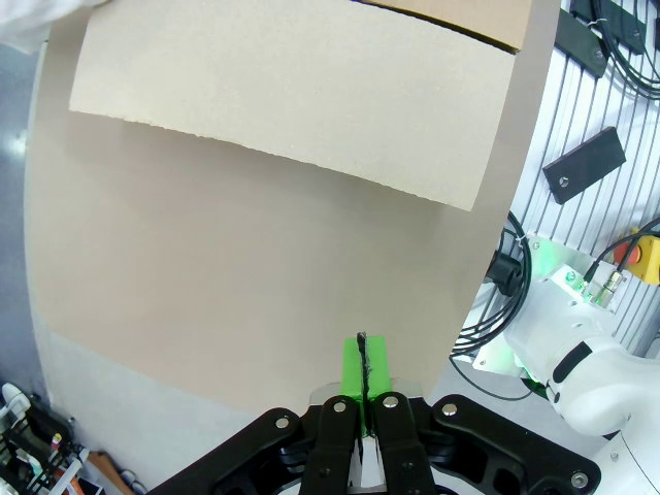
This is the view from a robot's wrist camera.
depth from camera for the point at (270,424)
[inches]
About 3.9 inches.
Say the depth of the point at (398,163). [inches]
About 9.2 inches.
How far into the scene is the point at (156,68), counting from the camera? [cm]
About 23.5 centimeters.
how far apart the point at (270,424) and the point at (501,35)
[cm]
About 27.5 centimeters.
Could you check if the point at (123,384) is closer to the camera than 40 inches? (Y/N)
N.
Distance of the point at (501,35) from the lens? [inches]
About 8.5 inches.
